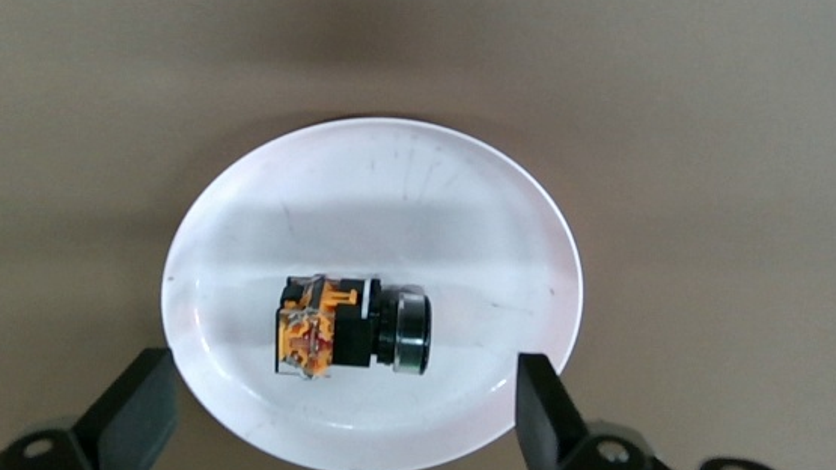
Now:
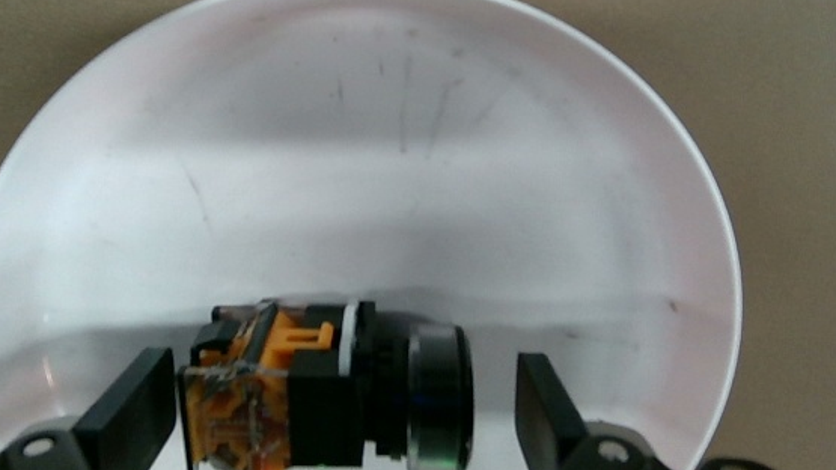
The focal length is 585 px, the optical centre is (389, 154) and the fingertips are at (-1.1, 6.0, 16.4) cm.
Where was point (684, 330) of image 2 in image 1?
[556, 304]
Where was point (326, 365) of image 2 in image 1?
[354, 313]
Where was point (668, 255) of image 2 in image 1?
[549, 264]
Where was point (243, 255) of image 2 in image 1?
[309, 248]
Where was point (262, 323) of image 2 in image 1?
[317, 287]
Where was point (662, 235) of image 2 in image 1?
[546, 254]
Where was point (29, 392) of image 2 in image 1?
[185, 318]
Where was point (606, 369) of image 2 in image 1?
[513, 324]
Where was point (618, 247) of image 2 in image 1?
[522, 258]
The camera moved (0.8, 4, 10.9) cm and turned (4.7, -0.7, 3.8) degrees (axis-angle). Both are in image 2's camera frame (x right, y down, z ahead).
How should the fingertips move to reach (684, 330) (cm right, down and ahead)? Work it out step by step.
Match in image 1: (556, 304)
Lens distortion: small
With the camera's turn undone = (556, 304) rotated by (-4.7, 0.7, -3.8) degrees = (579, 345)
Disparity in x = 579 - 684 = -105 px
Pixels from centre = 579 - 389 = 190 px
Depth = (focal length * move right - pixels from centre * move ahead) / disparity = (585 * 0.8 - 190 * 10.9) / (-105) = (468 - 2071) / (-105) = -1603 / (-105) = 15.3 cm
Right of the camera = (x - centre x) * depth / focal length = (684 - 389) * 15.3 / 585 = 7.7 cm
Down from the camera = (y - centre y) * depth / focal length = (330 - 154) * 15.3 / 585 = 4.6 cm
Offset = (right, down, depth) - fingertips = (7.7, 4.6, 15.3) - (-1.1, 6.0, 16.4) = (8.8, -1.4, -1.1) cm
If I closed now, would that point be between the fingertips? no
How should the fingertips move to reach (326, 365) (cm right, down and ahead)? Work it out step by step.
Match in image 1: (354, 313)
Lens distortion: small
With the camera's turn undone = (354, 313) rotated by (-4.7, 0.7, -3.8) degrees = (373, 367)
Disparity in x = 373 - 326 = 47 px
Pixels from centre = 373 - 389 = -16 px
Depth = (focal length * move right - pixels from centre * move ahead) / disparity = (585 * 0.8 - (-16) * 10.9) / 47 = (468 - (-174.4)) / 47 = 642.4 / 47 = 13.7 cm
Right of the camera = (x - centre x) * depth / focal length = (326 - 389) * 13.7 / 585 = -1.5 cm
Down from the camera = (y - centre y) * depth / focal length = (365 - 154) * 13.7 / 585 = 4.9 cm
Offset = (right, down, depth) - fingertips = (-1.5, 4.9, 13.7) - (-1.1, 6.0, 16.4) = (-0.4, -1.1, -2.7) cm
If I closed now, would that point be between the fingertips? maybe
